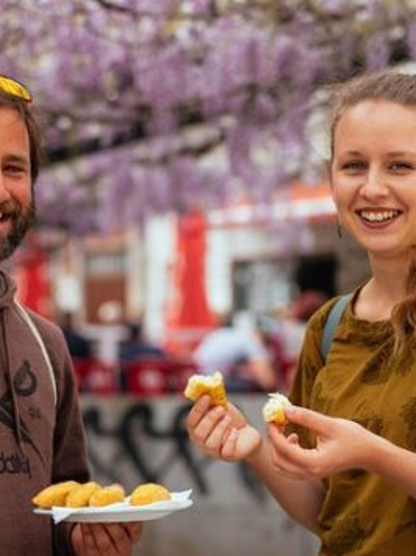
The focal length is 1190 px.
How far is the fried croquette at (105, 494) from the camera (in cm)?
270.1
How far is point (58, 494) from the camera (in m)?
2.672
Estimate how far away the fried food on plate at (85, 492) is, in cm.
265.4
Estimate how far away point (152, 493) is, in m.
2.783
